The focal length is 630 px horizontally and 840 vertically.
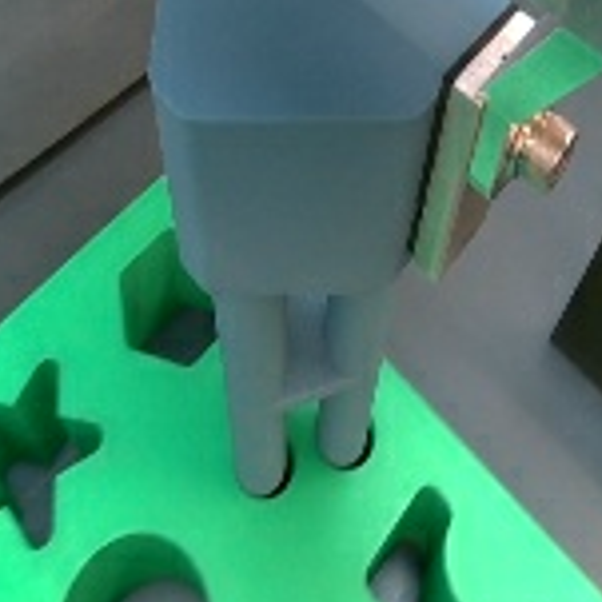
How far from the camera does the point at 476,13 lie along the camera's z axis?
119 millimetres

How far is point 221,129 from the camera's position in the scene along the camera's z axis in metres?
0.107

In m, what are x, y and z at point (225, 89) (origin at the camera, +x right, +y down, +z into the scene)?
(-0.013, -0.028, 0.109)

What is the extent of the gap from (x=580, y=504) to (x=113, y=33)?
0.318m

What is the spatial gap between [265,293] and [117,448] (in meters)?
0.125

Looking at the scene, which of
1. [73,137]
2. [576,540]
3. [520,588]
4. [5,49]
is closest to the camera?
[520,588]

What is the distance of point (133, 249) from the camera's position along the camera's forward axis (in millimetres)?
276

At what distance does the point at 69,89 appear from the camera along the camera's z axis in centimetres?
36.1

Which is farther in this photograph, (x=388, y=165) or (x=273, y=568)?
(x=273, y=568)

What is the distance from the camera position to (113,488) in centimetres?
23.3

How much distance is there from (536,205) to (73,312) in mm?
253

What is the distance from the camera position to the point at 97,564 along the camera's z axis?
22.8 centimetres

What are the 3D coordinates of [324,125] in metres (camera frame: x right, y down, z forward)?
(0.004, -0.023, 0.107)

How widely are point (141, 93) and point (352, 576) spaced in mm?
262

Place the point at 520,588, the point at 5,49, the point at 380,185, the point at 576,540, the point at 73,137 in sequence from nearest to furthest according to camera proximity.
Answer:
the point at 380,185 → the point at 520,588 → the point at 576,540 → the point at 5,49 → the point at 73,137

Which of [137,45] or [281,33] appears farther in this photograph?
[137,45]

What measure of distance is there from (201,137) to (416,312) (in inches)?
9.11

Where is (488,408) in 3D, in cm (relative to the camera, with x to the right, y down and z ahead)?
(9.0, 3.8, 30.5)

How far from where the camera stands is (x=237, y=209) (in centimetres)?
12.0

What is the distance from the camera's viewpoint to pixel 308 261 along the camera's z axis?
13.2cm

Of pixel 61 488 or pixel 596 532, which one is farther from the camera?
pixel 596 532

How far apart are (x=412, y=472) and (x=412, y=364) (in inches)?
3.12

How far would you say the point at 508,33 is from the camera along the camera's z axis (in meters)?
0.117
